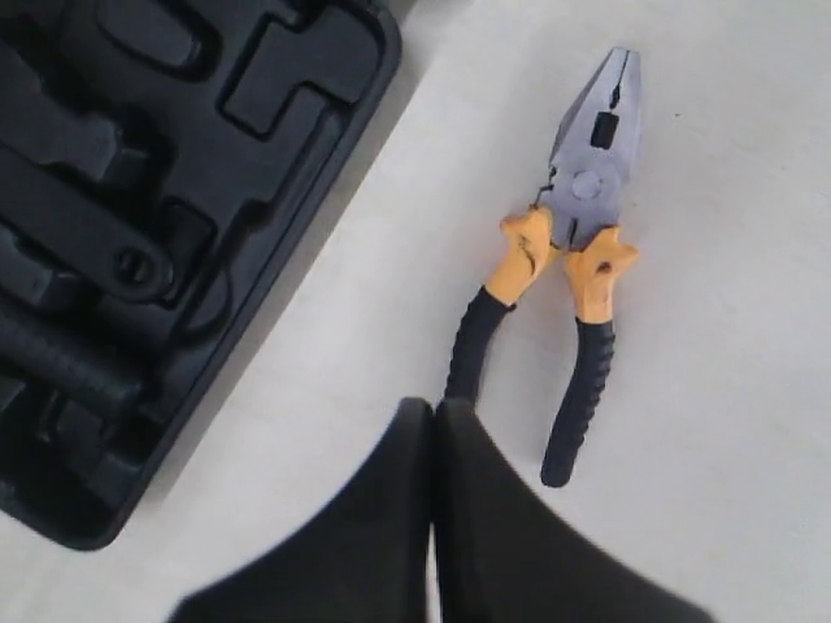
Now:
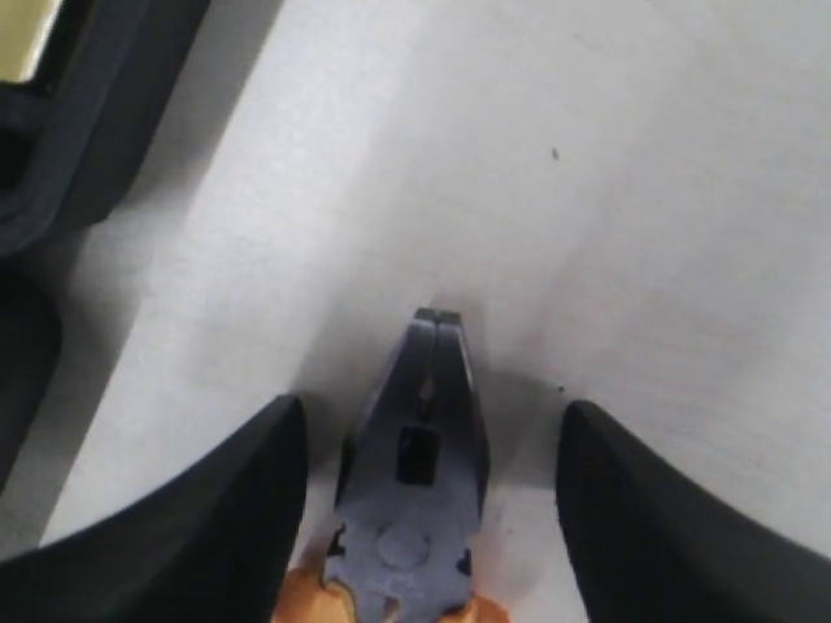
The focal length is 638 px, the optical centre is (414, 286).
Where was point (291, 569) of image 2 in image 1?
[503, 219]
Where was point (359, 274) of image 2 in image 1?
[570, 35]
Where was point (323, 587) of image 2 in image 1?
[537, 209]
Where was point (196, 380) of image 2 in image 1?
[464, 97]
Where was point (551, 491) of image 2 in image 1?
[664, 176]
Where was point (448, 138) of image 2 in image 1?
out of view
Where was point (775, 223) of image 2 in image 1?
[810, 20]
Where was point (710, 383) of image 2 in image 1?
[764, 115]
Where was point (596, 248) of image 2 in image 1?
[710, 28]
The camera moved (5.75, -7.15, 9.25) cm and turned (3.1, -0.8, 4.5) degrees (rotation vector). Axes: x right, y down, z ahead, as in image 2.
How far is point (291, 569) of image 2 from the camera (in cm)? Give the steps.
In image 1: (503, 219)
Lens distortion: small
Without the rotation = (503, 219) rotated by (-3.1, 0.8, -4.5) degrees = (508, 247)
Disparity in y = 247 - 569 = -322 px
Pixels from centre = 247 - 286 = -39 px
Depth = (focal length * move down - pixels from centre * move ahead) / disparity = (638 * (-7.15) - (-39) * 9.25) / (-322) = (-4561.7 - (-360.75)) / (-322) = -4200.95 / (-322) = 13.0 cm
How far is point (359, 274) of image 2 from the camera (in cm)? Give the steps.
In image 1: (570, 35)
Lens distortion: small
Without the rotation = (570, 35) rotated by (-3.1, 0.8, -4.5) degrees = (558, 62)
Disparity in y = 62 - 274 = -212 px
Pixels from centre = 62 - 286 = -224 px
Depth = (focal length * move down - pixels from centre * move ahead) / disparity = (638 * (-7.15) - (-224) * 9.25) / (-212) = (-4561.7 - (-2072)) / (-212) = -2489.7 / (-212) = 11.7 cm
